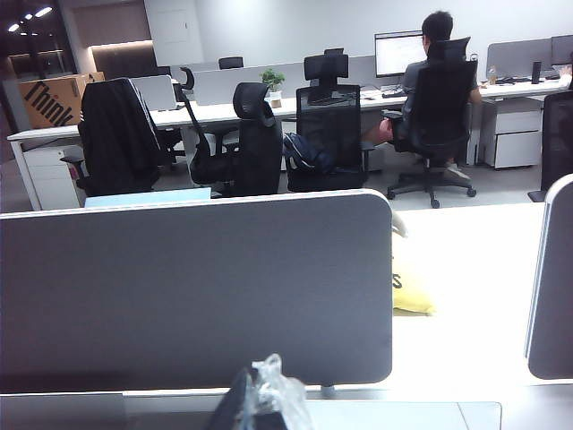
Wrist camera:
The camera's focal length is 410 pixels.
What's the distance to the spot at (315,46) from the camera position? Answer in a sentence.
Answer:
The spot at (315,46) sits about 5.2 m away.
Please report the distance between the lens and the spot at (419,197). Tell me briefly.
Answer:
Roughly 3.7 m.
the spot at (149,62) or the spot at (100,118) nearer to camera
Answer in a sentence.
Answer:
The spot at (100,118) sits closer.
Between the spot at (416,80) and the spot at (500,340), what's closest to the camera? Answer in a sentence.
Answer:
The spot at (500,340) is the nearer one.
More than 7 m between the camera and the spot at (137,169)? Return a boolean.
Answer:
false
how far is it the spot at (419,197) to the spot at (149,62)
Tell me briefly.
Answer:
4.1 m or so.
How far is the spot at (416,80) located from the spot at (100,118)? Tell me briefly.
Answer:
Around 2.3 m, point to point.
